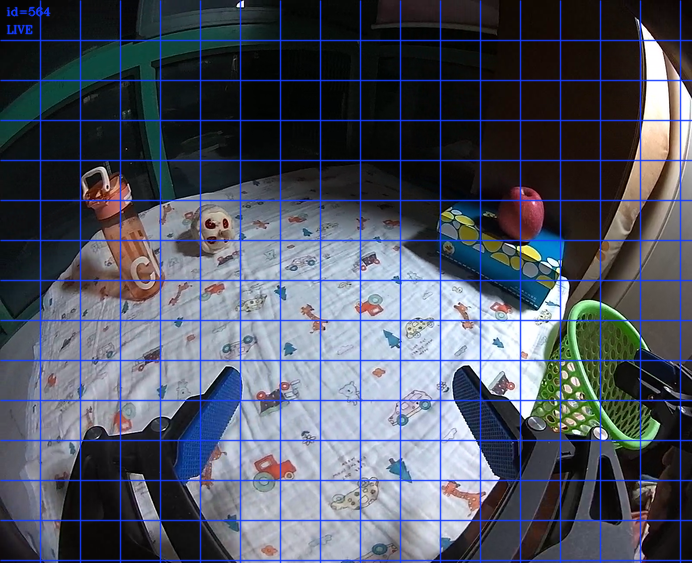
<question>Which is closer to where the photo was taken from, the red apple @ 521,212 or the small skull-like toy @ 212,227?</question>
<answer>the red apple</answer>
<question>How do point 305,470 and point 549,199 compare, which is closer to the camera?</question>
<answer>point 305,470</answer>
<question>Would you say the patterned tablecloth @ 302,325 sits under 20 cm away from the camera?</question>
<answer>no</answer>
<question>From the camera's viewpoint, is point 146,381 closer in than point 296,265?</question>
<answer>yes</answer>
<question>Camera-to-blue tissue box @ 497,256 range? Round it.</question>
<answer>37 cm</answer>
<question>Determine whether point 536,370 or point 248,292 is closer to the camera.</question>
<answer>point 536,370</answer>
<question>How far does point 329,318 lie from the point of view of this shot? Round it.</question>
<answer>35 cm</answer>
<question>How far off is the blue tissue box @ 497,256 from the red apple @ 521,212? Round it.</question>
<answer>8 cm</answer>
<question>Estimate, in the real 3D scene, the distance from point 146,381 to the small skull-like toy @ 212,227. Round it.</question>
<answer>27 cm</answer>
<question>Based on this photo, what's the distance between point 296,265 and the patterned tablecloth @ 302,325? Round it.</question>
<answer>13 cm</answer>
